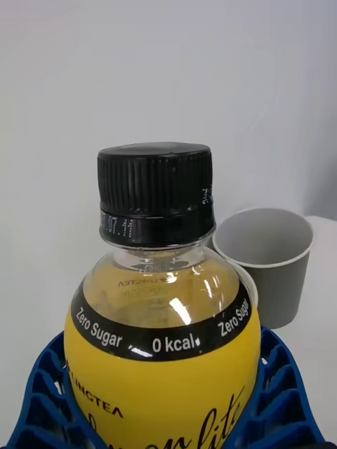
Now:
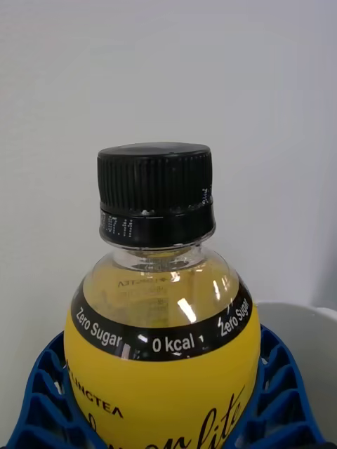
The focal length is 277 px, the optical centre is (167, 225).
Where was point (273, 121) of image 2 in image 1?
[238, 107]
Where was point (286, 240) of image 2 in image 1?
[261, 174]
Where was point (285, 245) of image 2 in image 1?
[261, 177]
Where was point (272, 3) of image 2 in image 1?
[225, 47]
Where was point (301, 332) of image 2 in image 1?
[270, 225]
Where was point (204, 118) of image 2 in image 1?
[197, 121]
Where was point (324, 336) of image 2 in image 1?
[282, 225]
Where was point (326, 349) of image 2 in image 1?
[283, 232]
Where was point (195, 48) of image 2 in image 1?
[187, 91]
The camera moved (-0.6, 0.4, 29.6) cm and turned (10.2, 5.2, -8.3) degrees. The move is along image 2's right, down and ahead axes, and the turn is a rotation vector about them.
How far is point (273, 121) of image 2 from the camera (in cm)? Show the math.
Match in image 1: (238, 107)
Lens distortion: small
Corrected for the turn = (238, 107) rotated by (-10.2, -5.2, 8.3) degrees = (220, 172)
Shift in x = 220 - 273 = -53 px
Pixels from centre = 220 - 167 = 53 px
Depth = (focal length × move right - pixels from centre × move ahead) / shift = (277 × (-0.6) - 53 × 29.6) / (-53) = (-166.2 - 1568.8) / (-53) = -1735 / (-53) = 32.7 cm
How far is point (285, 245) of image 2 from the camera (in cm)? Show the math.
Match in image 1: (261, 177)
Lens distortion: small
Corrected for the turn = (261, 177) rotated by (-10.2, -5.2, 8.3) degrees = (235, 239)
Shift in x = 235 - 285 = -50 px
Pixels from centre = 235 - 167 = 68 px
Depth = (focal length × move right - pixels from centre × move ahead) / shift = (277 × (-0.6) - 68 × 29.6) / (-50) = (-166.2 - 2012.8) / (-50) = -2179 / (-50) = 43.6 cm
